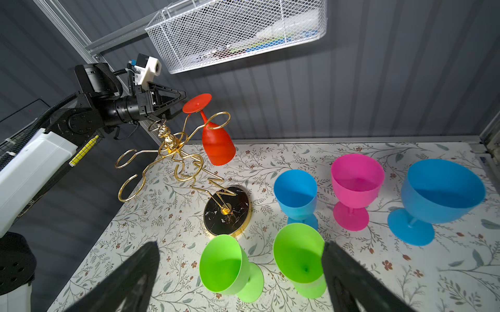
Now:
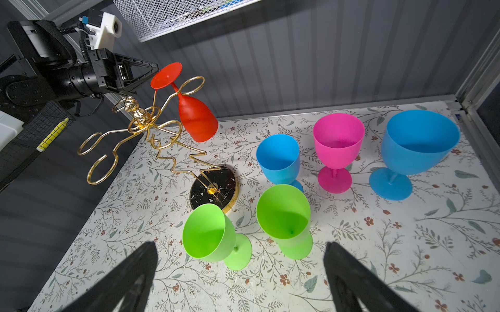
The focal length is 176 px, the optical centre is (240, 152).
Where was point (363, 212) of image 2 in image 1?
[382, 254]
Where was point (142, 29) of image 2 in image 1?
[172, 62]
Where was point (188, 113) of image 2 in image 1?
[210, 138]
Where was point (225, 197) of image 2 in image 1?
[237, 220]
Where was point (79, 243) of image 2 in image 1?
[95, 254]
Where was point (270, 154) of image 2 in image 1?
[287, 189]
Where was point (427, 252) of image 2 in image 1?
[452, 308]
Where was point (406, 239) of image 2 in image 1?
[428, 291]
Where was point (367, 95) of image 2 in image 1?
[384, 130]
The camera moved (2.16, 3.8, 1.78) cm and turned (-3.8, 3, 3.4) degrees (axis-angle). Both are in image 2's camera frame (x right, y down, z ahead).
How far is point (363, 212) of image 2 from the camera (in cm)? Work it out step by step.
In image 1: (382, 254)
Lens distortion: small, but non-square pixels can throw off triangulation
Depth ≈ 37.6 cm
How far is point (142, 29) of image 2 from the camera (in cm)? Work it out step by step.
In image 1: (172, 62)
Lens distortion: small, but non-square pixels can throw off triangulation
Depth ≈ 41.1 cm
